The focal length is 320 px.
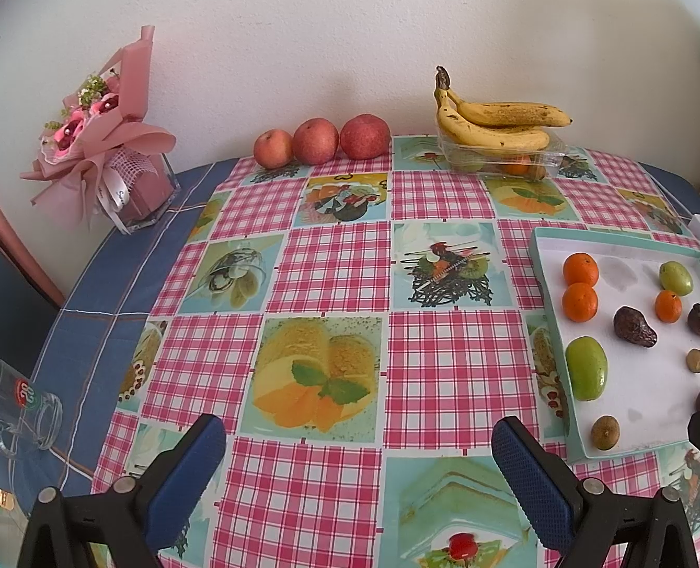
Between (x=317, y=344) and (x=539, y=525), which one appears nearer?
(x=539, y=525)

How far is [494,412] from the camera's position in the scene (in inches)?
7.81

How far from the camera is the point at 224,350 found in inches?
10.75

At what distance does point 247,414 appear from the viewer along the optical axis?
22.9 cm

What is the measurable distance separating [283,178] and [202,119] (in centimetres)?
24.0

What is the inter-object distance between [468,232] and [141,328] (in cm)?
37.6

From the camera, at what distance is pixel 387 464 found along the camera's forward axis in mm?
189

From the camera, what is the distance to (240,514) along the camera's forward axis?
17.4 cm

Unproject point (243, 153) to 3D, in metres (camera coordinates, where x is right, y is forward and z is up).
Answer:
(-0.198, 0.549, 0.250)

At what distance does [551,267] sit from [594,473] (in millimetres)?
192

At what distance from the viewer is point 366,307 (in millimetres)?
278

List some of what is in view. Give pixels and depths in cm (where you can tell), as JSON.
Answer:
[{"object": "shallow teal-rimmed tray", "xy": [544, 279], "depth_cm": 23.4}, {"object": "glass mug", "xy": [21, 409]}, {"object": "pink bouquet", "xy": [100, 132]}, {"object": "clear plastic box", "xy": [507, 156]}]

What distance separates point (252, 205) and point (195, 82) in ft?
0.97

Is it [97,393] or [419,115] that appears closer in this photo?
[97,393]

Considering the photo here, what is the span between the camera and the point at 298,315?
284 mm

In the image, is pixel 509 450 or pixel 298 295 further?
pixel 298 295

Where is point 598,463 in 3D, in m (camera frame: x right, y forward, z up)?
(0.182, 0.152, -0.123)

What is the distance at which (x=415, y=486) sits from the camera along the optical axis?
17.5 cm
